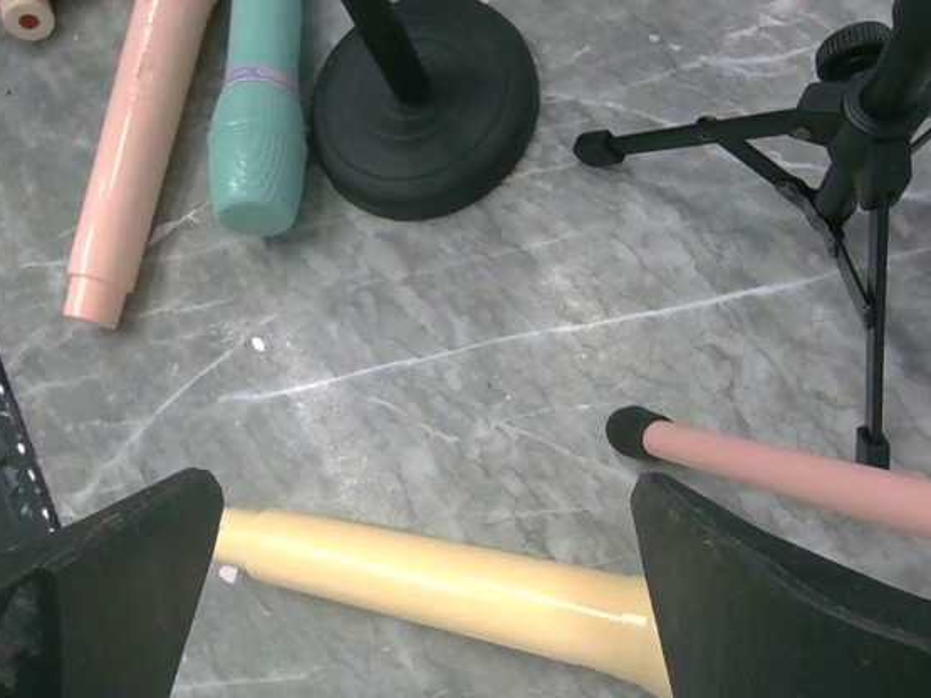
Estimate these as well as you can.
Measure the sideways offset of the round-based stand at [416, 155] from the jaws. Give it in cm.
Left 0.9 centimeters
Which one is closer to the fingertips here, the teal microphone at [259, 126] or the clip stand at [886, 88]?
The clip stand
